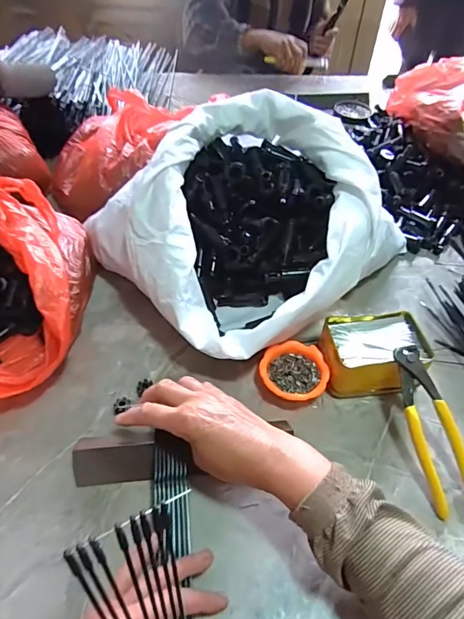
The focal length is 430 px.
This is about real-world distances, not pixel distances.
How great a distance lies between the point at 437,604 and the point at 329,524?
81 mm

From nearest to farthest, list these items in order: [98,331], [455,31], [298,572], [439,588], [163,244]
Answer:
[439,588], [298,572], [163,244], [98,331], [455,31]

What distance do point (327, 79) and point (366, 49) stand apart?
108.7cm

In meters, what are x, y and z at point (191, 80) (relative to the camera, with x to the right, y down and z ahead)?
(-0.112, -0.625, 1.185)

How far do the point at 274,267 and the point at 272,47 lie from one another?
0.863 meters

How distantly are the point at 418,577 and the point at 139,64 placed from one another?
1.306 metres

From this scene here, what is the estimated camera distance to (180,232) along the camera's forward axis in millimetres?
501

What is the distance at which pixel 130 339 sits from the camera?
0.545m

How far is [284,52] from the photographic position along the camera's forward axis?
44.03 inches

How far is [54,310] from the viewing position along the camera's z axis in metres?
0.483

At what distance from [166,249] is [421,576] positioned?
37.9 cm

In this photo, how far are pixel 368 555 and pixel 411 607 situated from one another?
0.039 m

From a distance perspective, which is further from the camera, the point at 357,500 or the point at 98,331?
the point at 98,331

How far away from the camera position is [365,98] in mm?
1073

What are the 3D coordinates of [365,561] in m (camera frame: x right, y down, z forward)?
(0.096, 0.180, 0.309)

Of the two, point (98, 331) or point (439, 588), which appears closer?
point (439, 588)

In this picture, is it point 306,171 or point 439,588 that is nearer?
point 439,588

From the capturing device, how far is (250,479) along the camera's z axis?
1.171 feet

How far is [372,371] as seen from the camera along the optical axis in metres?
0.498

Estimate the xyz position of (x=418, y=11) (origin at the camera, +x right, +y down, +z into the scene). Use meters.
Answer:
(0.880, -1.406, 2.043)

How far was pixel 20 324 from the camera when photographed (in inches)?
21.58

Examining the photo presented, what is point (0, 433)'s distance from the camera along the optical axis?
0.460 m

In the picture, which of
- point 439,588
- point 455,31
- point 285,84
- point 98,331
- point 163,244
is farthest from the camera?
point 455,31
